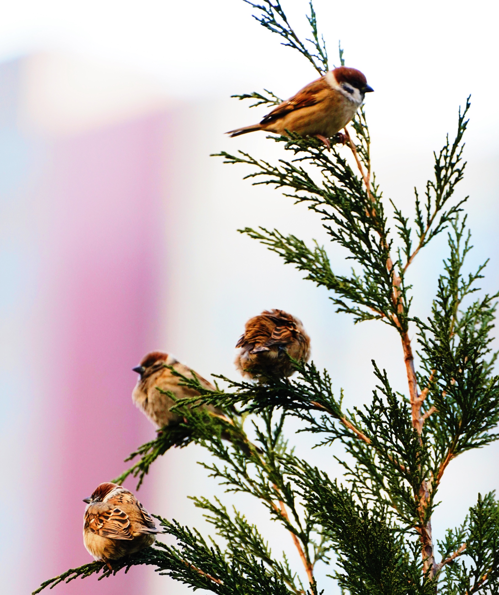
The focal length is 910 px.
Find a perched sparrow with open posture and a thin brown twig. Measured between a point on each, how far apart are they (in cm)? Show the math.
Perched sparrow with open posture: at (317, 106), depth ≈ 79.5 cm
Thin brown twig: at (413, 392), depth ≈ 70.6 cm
Gap in the image plane ≈ 25.1 cm
Depth gap = 79.5 − 70.6 = 8.9 cm
Distance = √(gap in the image plane² + depth gap²) = √(25.1² + 8.9²) = 26.6 cm
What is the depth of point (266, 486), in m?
0.76
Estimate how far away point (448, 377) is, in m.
0.69
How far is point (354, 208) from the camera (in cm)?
71.6
